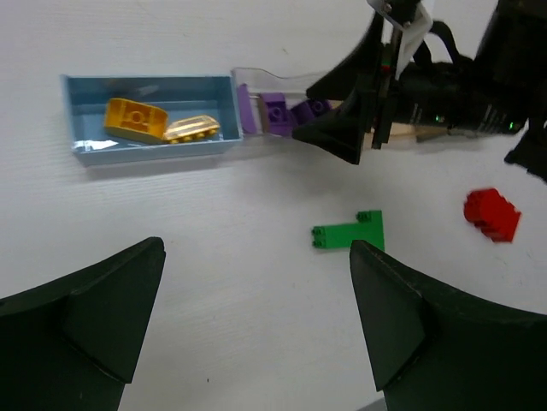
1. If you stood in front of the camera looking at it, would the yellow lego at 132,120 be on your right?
yes
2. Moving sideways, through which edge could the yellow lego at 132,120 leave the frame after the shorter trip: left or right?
left
